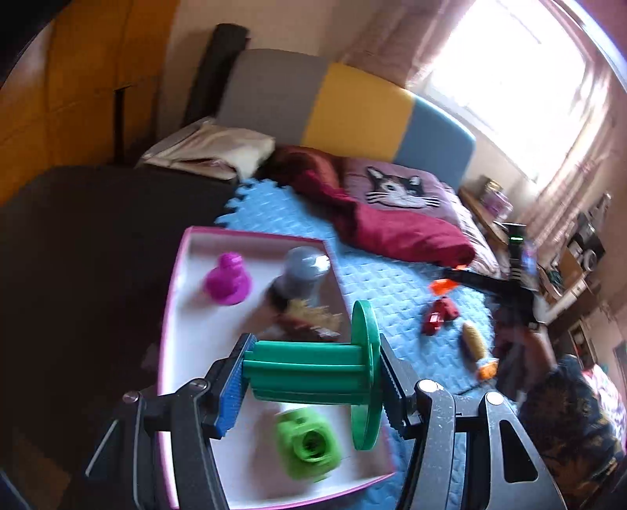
Let me know whether the spot at 465,171 is farther from the camera than 200 cm.
No.
Which is the far one, the spot at 296,368 or the spot at 352,285?
spot at 352,285
Depth of the spot at 490,176 from the viewer? Measure in centimeters.
112.3
Estimate depth: the spot at 405,347. Measure in centimeters.
29.2
Which is closest to the camera between the spot at 153,139 and the spot at 350,353?
spot at 350,353
Measure the straight-line distance from the spot at 405,347 to the spot at 465,171. Measure in centimeters.
101.7
